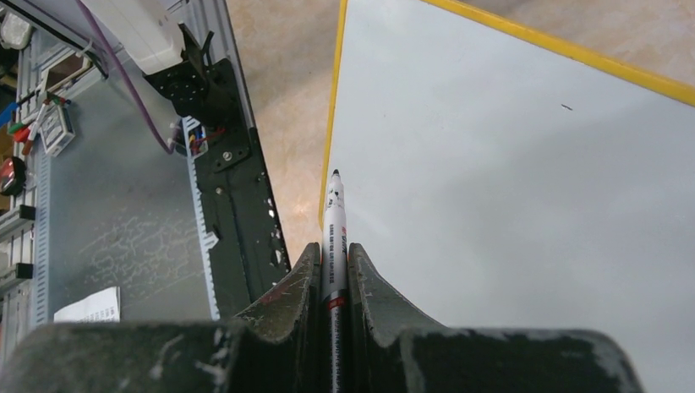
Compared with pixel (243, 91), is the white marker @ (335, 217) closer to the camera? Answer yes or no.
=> Yes.
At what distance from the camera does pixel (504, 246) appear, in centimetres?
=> 25.1cm.
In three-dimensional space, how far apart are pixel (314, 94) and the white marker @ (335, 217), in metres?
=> 0.412m.
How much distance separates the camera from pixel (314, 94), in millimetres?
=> 530mm.
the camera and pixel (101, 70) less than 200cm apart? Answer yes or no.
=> Yes.
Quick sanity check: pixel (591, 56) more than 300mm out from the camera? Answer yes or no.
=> No.
